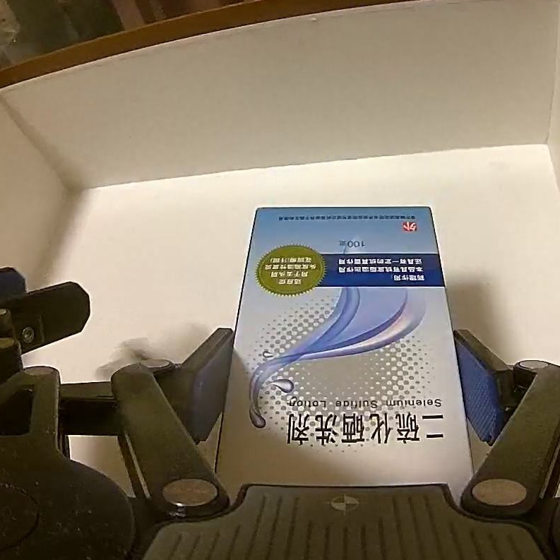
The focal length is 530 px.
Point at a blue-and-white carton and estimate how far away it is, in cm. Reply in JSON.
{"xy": [343, 386], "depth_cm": 12.0}
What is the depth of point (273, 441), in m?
0.112
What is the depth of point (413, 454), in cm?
10.8
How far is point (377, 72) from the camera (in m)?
0.264
